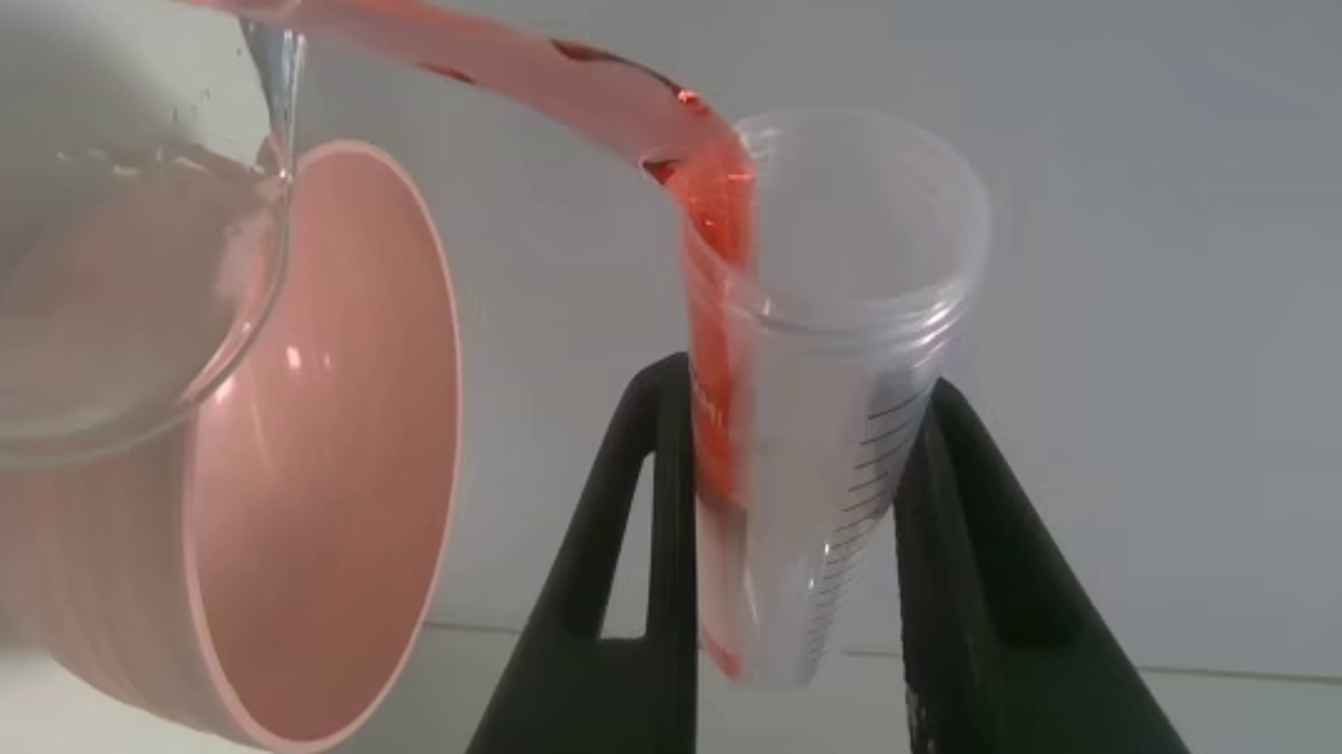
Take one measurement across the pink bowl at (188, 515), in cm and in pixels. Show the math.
Actual span ≈ 13.9 cm
Edge pixels: (78, 675), (456, 327)
Span in pixels = √((456 − 78)² + (675 − 327)²) = 514 px
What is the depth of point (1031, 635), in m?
0.08
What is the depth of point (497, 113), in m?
0.28
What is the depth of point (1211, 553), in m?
0.38
